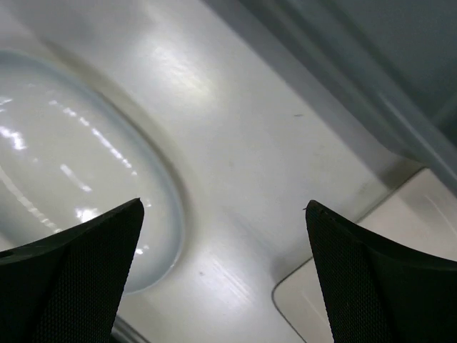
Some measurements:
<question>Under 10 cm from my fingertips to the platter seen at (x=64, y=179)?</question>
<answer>No.</answer>
